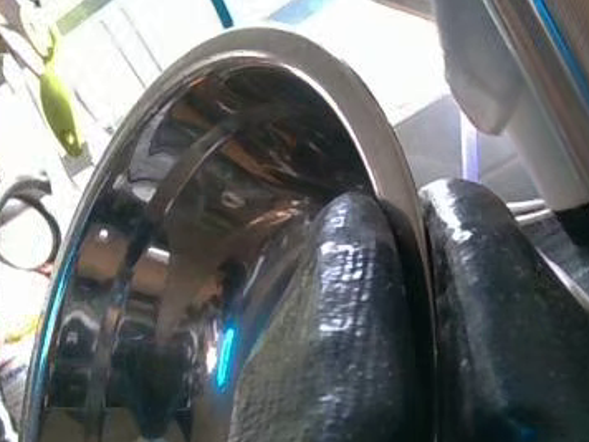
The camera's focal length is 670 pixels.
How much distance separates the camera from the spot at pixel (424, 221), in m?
Approx. 0.085 m.
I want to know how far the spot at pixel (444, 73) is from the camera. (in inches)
Approx. 14.1 in.
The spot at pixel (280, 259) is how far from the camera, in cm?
Approx. 17.5 cm.
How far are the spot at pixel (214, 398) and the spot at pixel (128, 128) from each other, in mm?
Approx. 75 mm.
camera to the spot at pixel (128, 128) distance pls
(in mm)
Approx. 170 mm.
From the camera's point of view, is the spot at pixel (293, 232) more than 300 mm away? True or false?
False.
